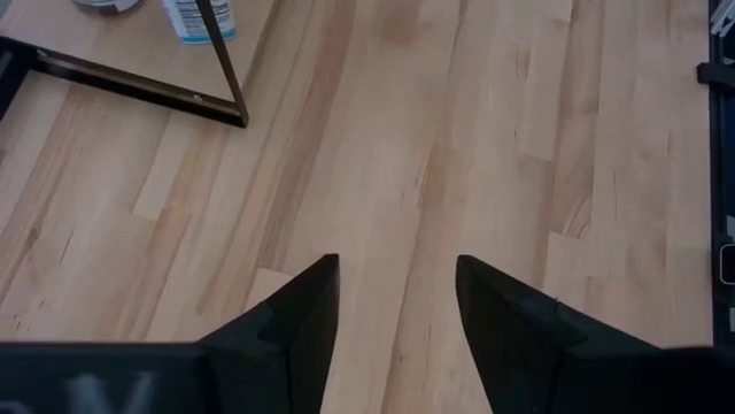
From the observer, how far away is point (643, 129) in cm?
43.6

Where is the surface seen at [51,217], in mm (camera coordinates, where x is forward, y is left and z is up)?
(314, 272, -6)

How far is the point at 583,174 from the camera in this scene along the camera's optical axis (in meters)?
0.408

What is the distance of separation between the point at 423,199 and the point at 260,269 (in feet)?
0.554

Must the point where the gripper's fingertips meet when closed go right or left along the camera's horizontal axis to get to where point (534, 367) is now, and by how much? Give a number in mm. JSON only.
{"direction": "right", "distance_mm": 20}

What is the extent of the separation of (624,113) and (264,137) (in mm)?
413

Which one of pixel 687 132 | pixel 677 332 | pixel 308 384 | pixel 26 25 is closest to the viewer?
pixel 308 384

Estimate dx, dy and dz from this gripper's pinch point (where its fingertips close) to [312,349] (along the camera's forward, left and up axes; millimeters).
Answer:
(-36, 21, -8)

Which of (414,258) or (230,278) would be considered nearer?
(230,278)

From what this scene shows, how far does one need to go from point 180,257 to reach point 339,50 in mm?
260

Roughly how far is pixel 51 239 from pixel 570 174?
1.648 ft

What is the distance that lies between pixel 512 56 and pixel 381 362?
363mm

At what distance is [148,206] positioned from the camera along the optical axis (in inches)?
12.96

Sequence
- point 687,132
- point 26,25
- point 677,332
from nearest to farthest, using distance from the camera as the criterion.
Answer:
point 26,25, point 677,332, point 687,132

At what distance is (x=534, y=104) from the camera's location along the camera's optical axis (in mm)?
419

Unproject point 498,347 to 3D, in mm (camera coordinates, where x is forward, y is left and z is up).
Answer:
(80, -28, -30)

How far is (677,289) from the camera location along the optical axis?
39.5cm

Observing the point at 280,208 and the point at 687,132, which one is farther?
the point at 687,132

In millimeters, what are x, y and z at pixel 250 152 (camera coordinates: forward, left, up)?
(355, 113, 56)

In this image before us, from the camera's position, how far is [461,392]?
0.335 metres

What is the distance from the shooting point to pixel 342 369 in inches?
12.76

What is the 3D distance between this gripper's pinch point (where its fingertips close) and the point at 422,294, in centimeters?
25.1

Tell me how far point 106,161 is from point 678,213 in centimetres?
59.5

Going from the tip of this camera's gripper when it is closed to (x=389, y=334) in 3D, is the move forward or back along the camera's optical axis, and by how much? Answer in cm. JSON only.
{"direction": "forward", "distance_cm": 22.8}

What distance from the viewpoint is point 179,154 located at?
1.127 ft

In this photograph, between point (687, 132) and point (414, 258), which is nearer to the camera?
point (414, 258)

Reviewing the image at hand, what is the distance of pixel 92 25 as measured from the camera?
0.310 m
